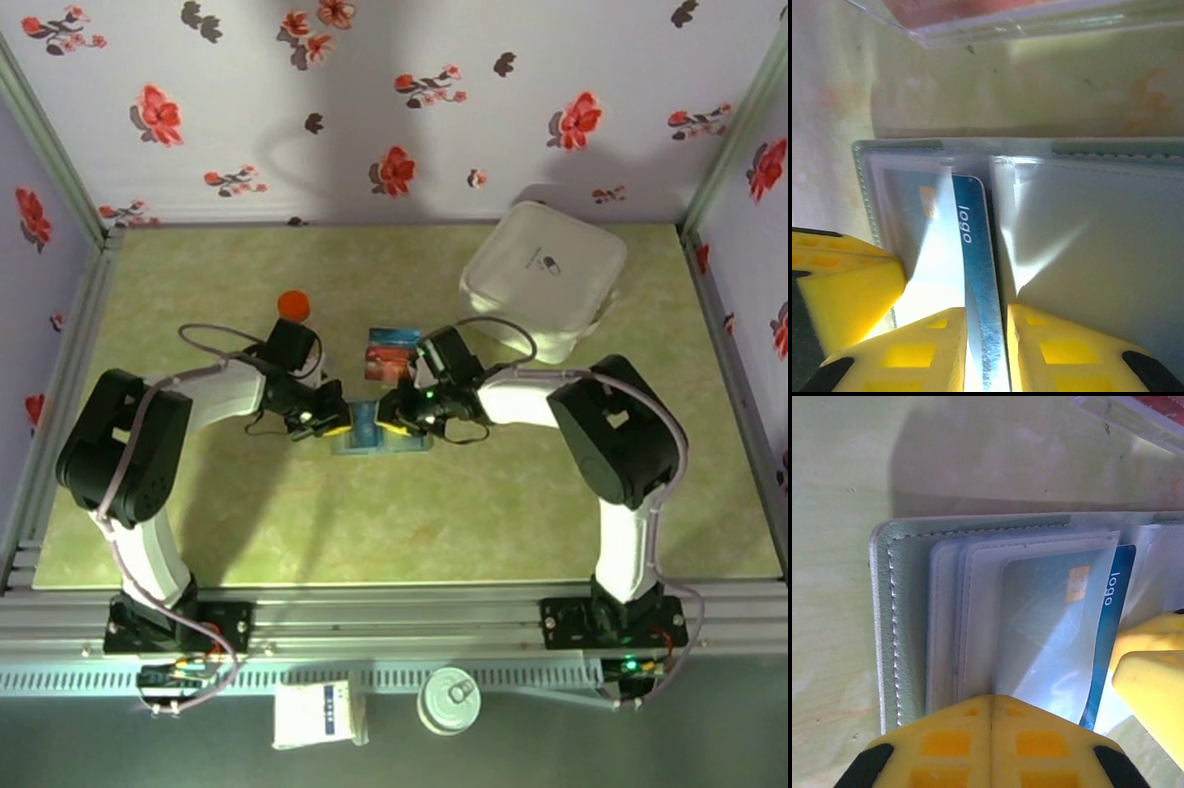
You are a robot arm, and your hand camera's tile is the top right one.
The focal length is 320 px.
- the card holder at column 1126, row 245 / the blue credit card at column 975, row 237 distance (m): 0.041
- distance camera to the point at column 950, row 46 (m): 0.092
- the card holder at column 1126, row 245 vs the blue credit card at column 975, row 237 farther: blue credit card
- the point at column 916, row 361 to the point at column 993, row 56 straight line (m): 0.077
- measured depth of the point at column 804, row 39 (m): 0.166
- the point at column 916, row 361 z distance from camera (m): 0.072
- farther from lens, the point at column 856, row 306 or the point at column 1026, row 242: point at column 856, row 306
